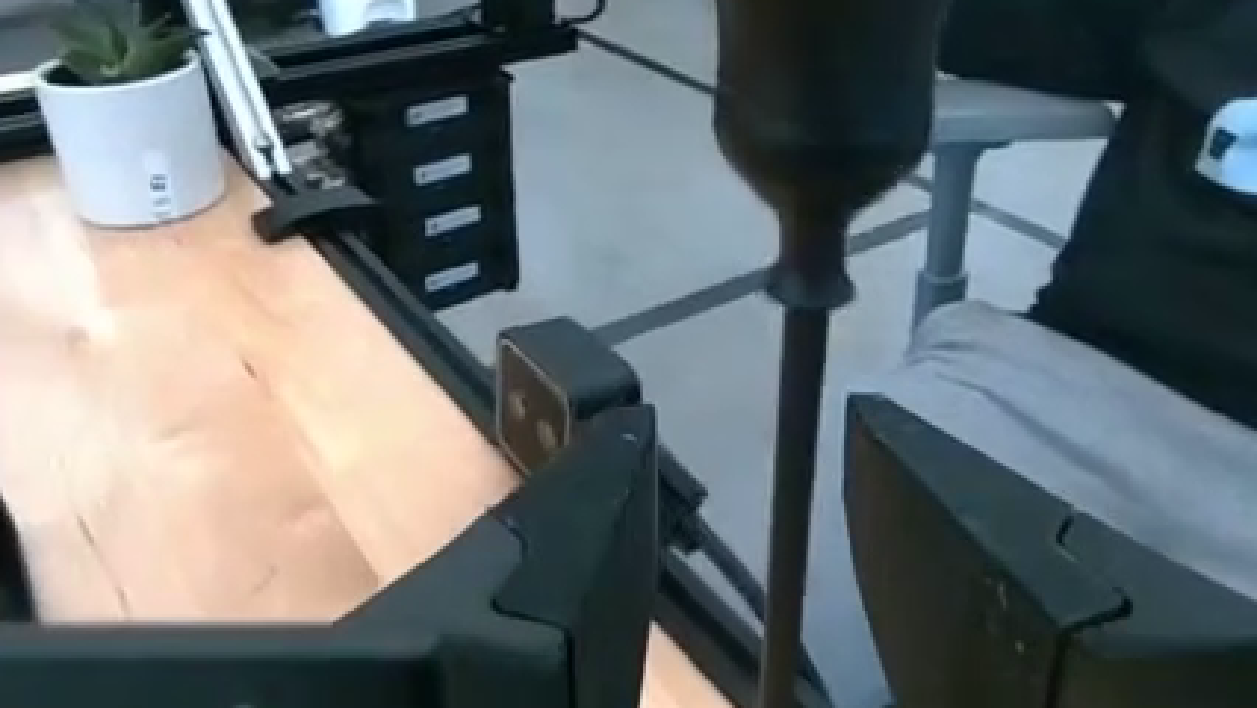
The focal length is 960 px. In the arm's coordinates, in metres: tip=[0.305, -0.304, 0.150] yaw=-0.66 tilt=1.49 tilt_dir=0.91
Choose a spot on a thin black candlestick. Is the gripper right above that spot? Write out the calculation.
Thin black candlestick: pixel (809, 323)
Spot straight below the gripper: (757, 443)
Gap right in the image ≈ 0.006 m
Gap up in the image ≈ 0.005 m
Image right, in the arm's axes = (cos(yaw), sin(yaw)) = (cos(-0.66), sin(-0.66)) = (0.790, -0.613)
Image up, in the arm's axes = (-sin(yaw), cos(yaw)) = (0.613, 0.790)
Move = gap right × image right + gap up × image up = 0.006 × (0.790, -0.613) + 0.005 × (0.613, 0.790) = (0.008, 0.000) m
New position = tip + move = (0.305, -0.304) + (0.008, 0.000) = (0.313, -0.304) m
Distance to move = √(0.008² + 0.000²) = 0.008 m
Lined up (within 0.02 m)? 0.008 < 0.02, so yes
